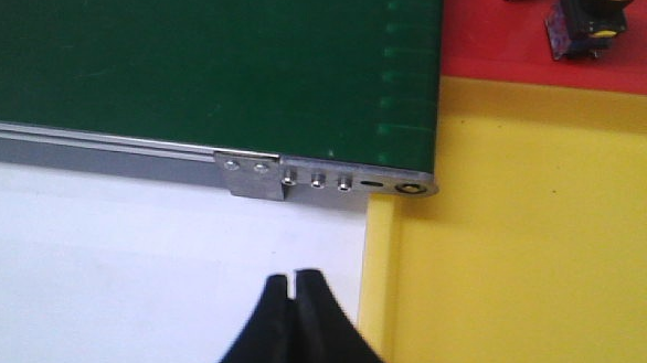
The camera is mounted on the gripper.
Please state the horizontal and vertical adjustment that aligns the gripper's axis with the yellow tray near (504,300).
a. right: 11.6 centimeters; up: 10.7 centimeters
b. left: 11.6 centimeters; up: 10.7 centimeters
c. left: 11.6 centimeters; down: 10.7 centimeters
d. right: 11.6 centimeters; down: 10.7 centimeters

d

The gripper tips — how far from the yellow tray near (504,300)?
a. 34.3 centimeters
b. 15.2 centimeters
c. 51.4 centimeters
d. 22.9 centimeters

d

